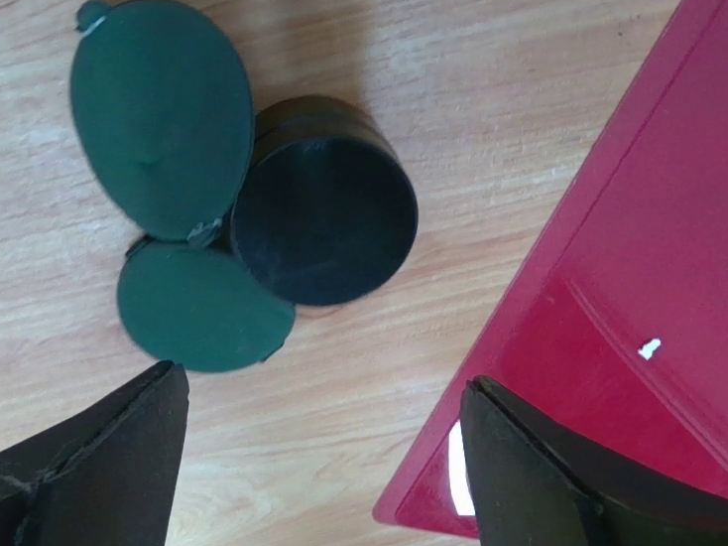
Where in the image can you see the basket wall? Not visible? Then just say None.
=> None
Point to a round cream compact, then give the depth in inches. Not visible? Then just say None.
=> None
Where in the image do you see the larger green compact, and how far from the camera (in inches)? Not visible? Then just say None.
=> (161, 116), 5.9 inches
